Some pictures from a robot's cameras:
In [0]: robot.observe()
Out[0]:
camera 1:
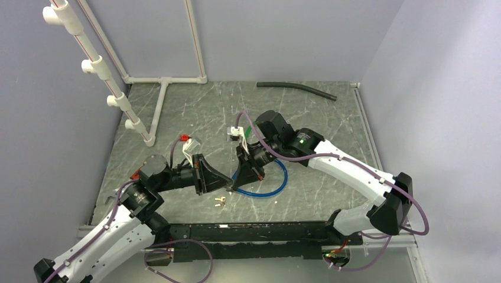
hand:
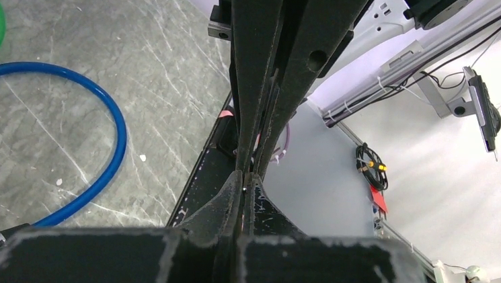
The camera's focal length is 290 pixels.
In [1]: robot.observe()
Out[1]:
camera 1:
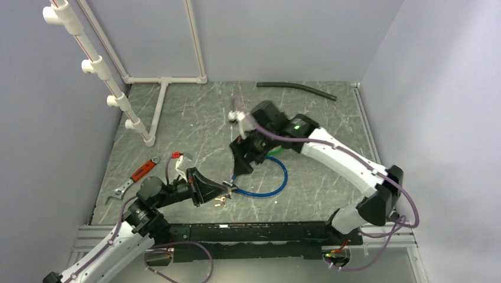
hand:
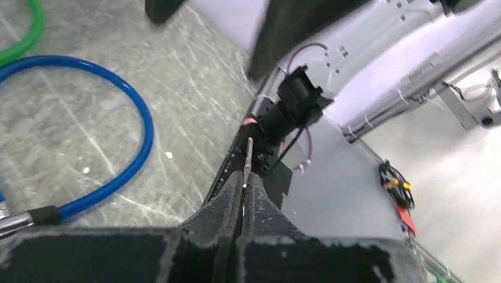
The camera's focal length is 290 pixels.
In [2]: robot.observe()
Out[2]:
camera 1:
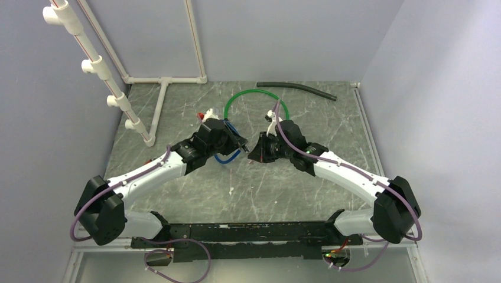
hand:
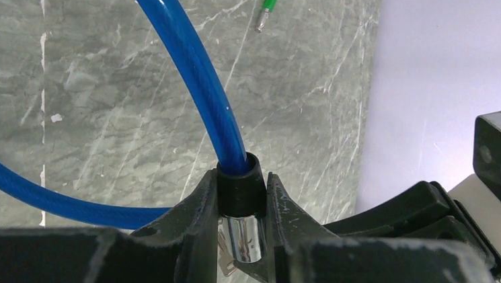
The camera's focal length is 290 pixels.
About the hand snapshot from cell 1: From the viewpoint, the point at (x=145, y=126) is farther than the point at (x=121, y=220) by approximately 81 millimeters.
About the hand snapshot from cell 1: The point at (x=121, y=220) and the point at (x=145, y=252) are 310 millimeters apart.
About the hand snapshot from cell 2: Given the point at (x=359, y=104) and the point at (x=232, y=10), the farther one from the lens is the point at (x=359, y=104).
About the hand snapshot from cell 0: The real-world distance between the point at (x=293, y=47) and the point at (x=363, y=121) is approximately 996 millimeters.
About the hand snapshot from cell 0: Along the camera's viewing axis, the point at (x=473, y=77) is 556 millimeters out.
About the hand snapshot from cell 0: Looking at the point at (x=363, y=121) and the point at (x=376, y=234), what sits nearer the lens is the point at (x=376, y=234).
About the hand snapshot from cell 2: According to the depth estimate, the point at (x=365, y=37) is 588 millimeters from the camera.
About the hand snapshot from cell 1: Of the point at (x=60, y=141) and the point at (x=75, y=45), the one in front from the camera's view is the point at (x=60, y=141).
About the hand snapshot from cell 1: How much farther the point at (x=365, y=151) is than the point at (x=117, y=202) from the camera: 563 millimeters.
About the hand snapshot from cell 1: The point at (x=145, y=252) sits 33 millimeters from the camera.
